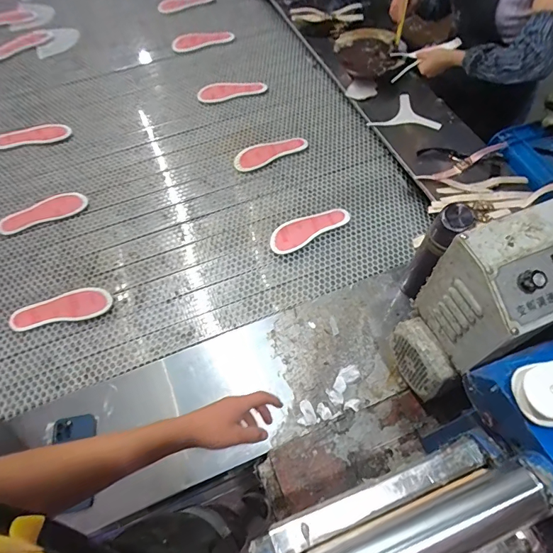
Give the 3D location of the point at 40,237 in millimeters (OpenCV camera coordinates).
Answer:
(-598, -99, 1002)

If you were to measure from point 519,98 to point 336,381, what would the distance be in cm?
104.5

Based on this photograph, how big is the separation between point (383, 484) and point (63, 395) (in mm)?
670

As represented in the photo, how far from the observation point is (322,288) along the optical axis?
0.934 metres

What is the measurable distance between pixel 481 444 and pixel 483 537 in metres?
0.125

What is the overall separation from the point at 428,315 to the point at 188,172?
0.749 metres

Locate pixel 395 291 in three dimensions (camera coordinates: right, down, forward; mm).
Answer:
(270, 34, 896)

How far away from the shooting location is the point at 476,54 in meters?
1.035

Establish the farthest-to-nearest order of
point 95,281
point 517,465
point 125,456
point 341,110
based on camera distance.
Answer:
point 341,110
point 95,281
point 125,456
point 517,465

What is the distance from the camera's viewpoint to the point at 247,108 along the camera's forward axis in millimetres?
1214

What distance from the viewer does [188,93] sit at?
4.038ft

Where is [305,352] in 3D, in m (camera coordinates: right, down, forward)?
(0.061, 0.159, 0.826)

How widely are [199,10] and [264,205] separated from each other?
816 mm

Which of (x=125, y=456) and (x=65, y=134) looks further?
(x=65, y=134)

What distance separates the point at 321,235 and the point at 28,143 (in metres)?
0.872

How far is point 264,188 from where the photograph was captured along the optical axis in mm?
1075

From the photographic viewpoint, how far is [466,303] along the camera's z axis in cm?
54.0

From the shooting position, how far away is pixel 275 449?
2.364 feet

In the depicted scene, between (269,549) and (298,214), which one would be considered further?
(298,214)

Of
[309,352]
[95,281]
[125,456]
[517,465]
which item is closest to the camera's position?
[517,465]

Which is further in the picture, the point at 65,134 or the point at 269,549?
the point at 65,134

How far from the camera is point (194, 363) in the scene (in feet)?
2.695

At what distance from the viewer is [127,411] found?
2.550 ft
